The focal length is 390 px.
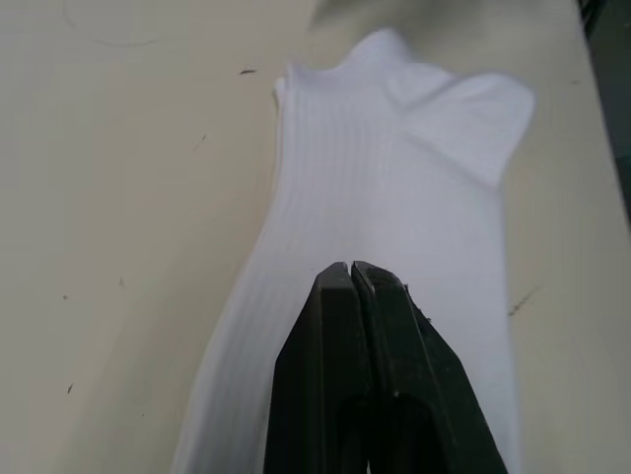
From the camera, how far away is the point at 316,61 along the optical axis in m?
0.19

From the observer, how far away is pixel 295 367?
6.4cm

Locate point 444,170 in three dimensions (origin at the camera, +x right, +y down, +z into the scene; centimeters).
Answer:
(4.8, -2.5, 14.8)

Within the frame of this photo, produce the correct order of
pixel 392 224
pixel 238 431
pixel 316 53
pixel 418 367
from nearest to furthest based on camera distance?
pixel 418 367
pixel 238 431
pixel 392 224
pixel 316 53

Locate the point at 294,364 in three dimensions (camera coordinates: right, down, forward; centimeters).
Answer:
(-0.4, 2.1, 6.5)

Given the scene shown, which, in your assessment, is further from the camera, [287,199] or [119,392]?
[287,199]

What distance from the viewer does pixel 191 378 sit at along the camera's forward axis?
11.0 cm

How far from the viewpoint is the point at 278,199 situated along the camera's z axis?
144mm

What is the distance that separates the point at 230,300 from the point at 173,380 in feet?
0.09

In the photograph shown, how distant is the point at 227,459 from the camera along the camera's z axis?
94 mm

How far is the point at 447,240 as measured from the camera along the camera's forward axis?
0.13 m

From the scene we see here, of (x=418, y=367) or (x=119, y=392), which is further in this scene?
(x=119, y=392)

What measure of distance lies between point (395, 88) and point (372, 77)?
0.01m

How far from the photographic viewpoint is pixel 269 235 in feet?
0.44

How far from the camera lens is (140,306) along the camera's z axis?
124mm

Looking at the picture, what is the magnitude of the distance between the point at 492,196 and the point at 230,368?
110 mm

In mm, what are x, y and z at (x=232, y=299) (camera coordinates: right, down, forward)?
(-26, 20, 122)

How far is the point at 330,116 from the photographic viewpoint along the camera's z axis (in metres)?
0.16

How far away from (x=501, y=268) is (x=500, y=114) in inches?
2.69

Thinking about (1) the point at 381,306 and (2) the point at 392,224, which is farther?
(2) the point at 392,224

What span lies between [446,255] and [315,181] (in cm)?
5.4

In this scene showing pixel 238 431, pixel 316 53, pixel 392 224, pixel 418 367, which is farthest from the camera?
pixel 316 53

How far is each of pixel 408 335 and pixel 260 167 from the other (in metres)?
0.11
